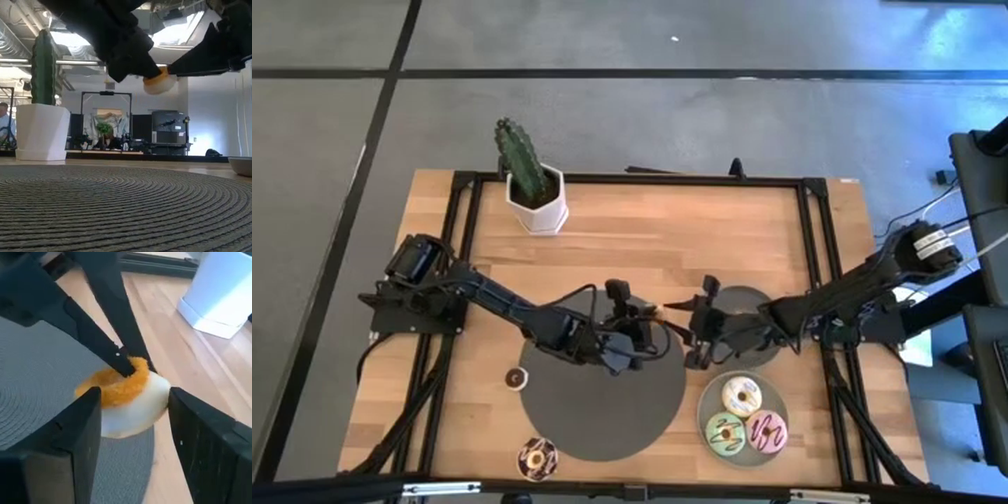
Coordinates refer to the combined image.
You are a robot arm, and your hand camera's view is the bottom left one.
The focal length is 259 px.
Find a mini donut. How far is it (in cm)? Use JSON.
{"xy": [123, 403], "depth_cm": 11.0}
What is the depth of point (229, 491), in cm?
6.1
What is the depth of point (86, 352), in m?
0.347
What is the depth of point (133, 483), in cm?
22.6
